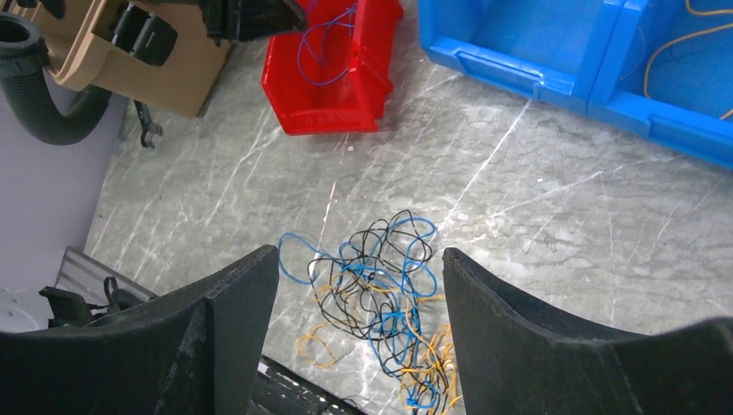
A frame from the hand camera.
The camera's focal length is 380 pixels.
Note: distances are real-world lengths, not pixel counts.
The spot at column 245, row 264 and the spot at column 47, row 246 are 76.7cm apart.
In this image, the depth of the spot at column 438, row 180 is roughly 36.8cm.
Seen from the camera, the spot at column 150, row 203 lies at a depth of 59.2cm.
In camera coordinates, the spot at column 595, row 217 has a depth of 29.9cm.
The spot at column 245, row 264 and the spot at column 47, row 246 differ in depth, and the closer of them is the spot at column 245, row 264.
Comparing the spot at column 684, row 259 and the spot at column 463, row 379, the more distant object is the spot at column 684, row 259.
